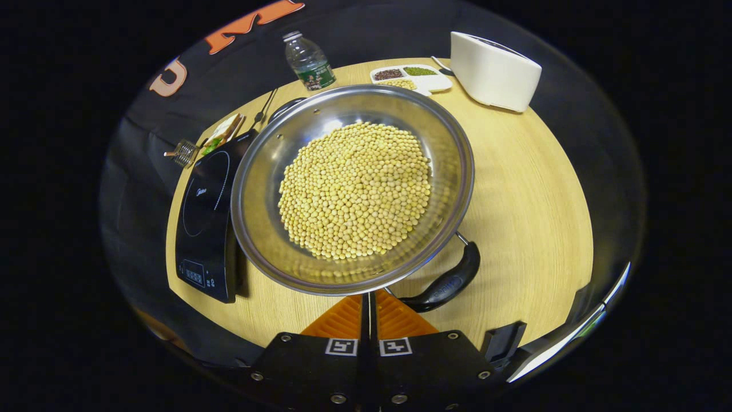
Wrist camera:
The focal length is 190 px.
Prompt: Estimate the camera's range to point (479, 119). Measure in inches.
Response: Approx. 8.5 inches

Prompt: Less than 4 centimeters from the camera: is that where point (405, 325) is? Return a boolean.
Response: False

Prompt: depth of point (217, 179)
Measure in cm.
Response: Approx. 24.9 centimeters

